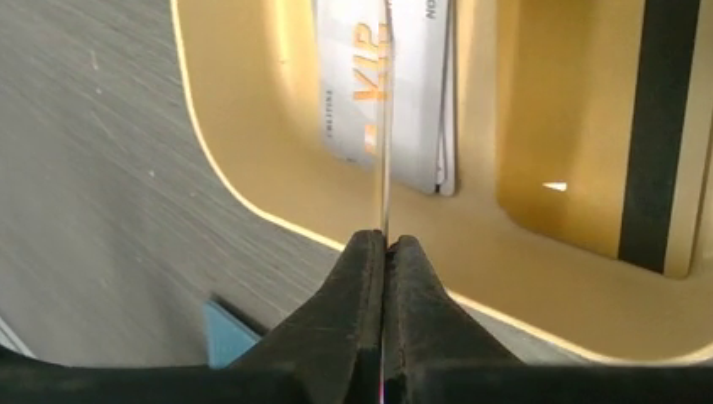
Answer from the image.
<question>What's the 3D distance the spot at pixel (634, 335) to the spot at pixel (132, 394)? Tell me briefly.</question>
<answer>Best guess: 15.4 centimeters.</answer>
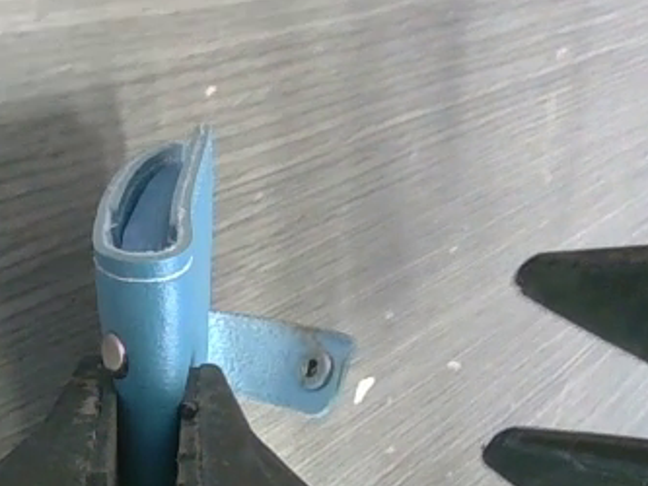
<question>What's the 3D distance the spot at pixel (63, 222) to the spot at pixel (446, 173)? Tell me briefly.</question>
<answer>Best guess: 17.0 centimeters.</answer>
